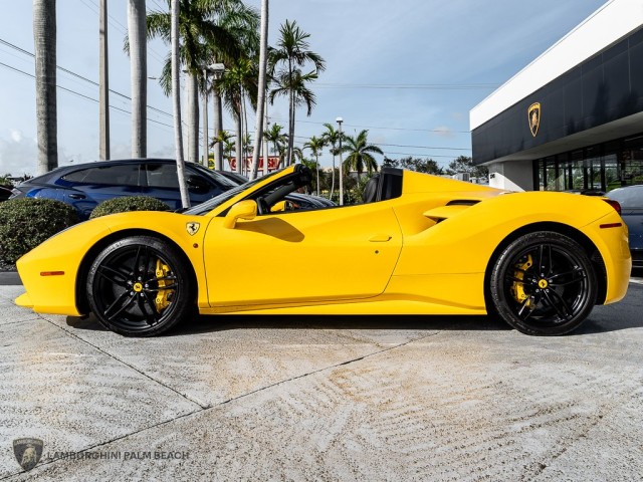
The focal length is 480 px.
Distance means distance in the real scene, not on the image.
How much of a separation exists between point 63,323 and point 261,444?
2524 millimetres

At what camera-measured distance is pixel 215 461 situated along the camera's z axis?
68.9 inches

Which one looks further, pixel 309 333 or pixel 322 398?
pixel 309 333

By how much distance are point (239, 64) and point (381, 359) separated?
854 inches

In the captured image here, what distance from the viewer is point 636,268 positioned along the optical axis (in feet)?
19.8

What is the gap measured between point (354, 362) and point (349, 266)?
67cm

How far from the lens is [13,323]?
3.74 meters

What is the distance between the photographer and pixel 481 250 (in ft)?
10.6

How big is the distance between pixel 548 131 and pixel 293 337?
19568mm

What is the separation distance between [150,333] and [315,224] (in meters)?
1.35

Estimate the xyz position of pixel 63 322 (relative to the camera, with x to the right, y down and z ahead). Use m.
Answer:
(-1.98, 0.63, 3.72)

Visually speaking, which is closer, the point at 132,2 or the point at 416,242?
the point at 416,242

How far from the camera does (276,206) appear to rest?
11.7 feet

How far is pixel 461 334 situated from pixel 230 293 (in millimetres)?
1608

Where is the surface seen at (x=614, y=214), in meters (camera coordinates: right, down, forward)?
(1.99, -0.18, 3.29)

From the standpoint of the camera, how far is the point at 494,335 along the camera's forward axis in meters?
3.31

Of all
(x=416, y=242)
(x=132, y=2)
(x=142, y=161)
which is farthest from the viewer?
(x=132, y=2)

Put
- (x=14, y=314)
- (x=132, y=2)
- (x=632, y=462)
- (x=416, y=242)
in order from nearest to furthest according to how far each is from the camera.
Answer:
(x=632, y=462)
(x=416, y=242)
(x=14, y=314)
(x=132, y=2)

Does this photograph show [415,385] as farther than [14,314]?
No

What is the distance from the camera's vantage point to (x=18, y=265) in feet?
11.0

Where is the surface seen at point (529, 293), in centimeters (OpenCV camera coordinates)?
(141, 36, 327)

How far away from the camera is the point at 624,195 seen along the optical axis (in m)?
6.41

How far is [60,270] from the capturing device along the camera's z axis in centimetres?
325
